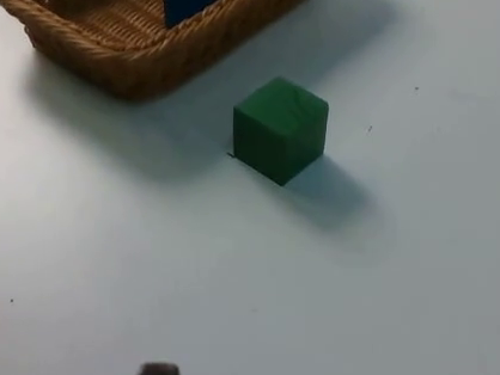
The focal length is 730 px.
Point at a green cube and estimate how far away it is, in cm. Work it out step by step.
Pixel: (279, 122)
Opposite edges: (254, 167), (304, 90)
Size in the image = sqrt((304 - 254)^2 + (167 - 90)^2) = 92 px
Physical size ≈ 6.6 cm
Distance = focal length * physical size / size in the image = 730 * 6.6 / 92 = 52.4 cm
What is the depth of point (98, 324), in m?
0.459
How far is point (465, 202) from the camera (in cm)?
52.1
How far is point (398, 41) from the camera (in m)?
0.646
